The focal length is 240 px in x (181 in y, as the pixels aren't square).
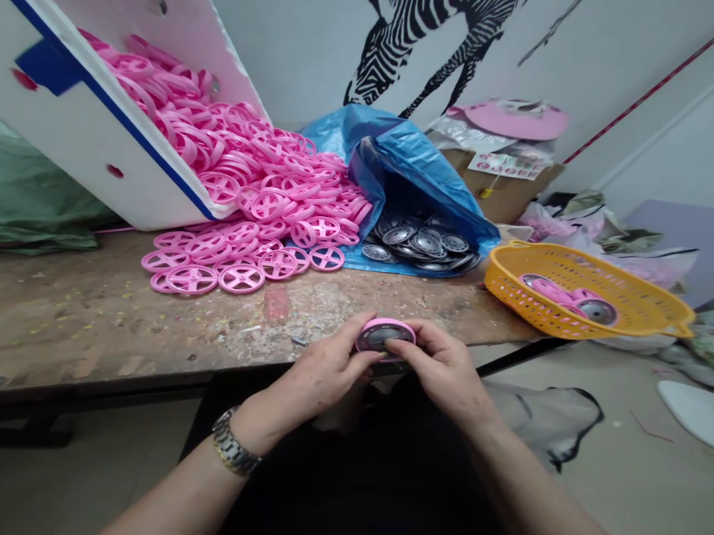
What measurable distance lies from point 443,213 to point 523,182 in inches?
30.26

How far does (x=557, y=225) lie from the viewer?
1.19 m

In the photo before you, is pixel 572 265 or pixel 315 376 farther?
pixel 572 265

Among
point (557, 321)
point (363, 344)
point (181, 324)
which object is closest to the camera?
point (363, 344)

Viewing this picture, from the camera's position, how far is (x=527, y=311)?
0.37m

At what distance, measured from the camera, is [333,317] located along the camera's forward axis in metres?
0.34

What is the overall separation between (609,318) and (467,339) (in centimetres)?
24.4

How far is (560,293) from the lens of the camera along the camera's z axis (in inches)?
16.94

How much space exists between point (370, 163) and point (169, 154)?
0.30 metres

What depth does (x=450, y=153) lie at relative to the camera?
3.332 feet

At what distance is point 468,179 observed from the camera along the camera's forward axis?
1.00m

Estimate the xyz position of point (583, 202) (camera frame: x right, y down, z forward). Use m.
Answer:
(1.370, -0.522, 1.574)

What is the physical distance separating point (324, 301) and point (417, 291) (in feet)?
0.54

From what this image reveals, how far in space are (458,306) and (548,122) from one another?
111.8cm

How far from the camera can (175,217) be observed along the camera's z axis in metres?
0.38

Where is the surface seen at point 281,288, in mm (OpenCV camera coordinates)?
(-123, 45, 369)

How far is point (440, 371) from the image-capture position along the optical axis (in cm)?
21.8

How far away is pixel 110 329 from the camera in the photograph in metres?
0.26

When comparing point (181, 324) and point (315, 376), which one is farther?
point (181, 324)

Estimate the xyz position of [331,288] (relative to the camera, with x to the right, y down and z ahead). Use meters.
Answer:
(-0.044, 0.046, 0.389)

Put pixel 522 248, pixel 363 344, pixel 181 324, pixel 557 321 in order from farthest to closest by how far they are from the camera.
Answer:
pixel 522 248 → pixel 557 321 → pixel 181 324 → pixel 363 344

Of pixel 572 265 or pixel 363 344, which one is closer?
pixel 363 344

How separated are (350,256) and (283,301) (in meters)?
0.17
